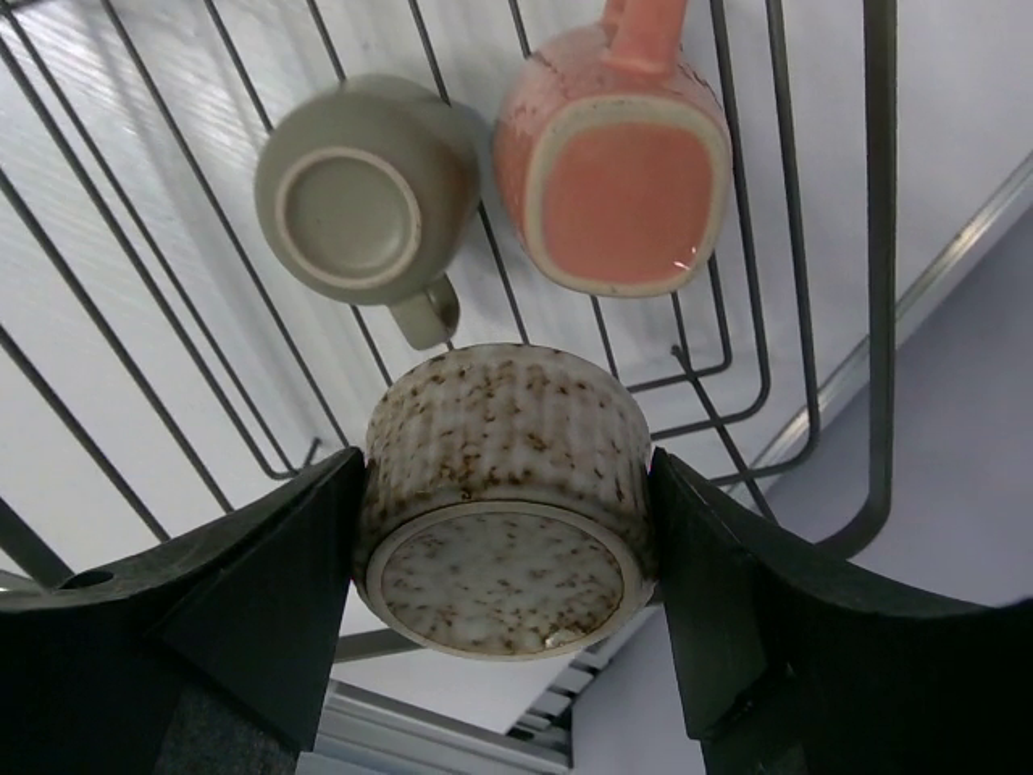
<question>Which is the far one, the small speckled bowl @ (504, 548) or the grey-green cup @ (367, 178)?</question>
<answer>the grey-green cup</answer>
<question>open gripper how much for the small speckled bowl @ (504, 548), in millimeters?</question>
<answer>55 mm</answer>
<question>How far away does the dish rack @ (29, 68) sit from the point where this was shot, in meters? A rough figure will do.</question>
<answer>0.22 m</answer>
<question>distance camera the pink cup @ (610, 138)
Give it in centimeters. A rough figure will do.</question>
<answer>13 cm</answer>
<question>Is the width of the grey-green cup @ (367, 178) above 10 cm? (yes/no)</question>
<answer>no</answer>
